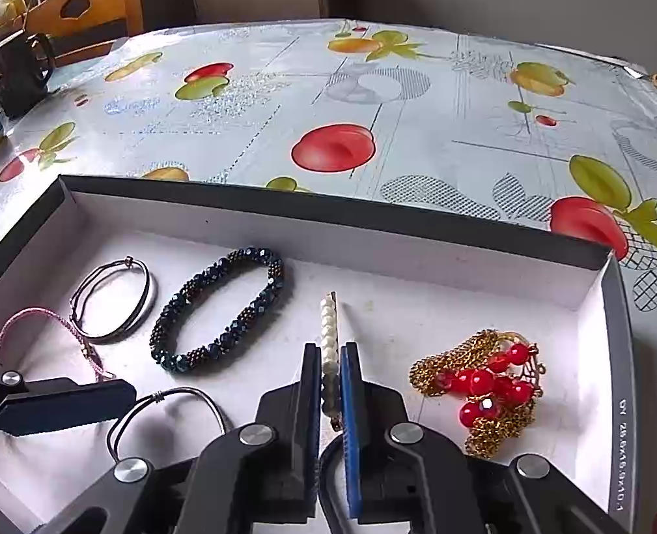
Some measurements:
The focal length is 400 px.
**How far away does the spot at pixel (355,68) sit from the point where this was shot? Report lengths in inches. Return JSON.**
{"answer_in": 13}

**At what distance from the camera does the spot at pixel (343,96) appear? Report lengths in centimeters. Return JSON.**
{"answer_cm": 30}

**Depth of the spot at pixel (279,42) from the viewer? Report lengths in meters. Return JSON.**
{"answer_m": 0.41}

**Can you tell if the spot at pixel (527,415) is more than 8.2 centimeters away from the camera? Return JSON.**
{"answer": true}

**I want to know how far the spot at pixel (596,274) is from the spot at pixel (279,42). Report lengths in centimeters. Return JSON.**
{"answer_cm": 42}

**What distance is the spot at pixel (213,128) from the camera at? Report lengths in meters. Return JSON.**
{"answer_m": 0.29}

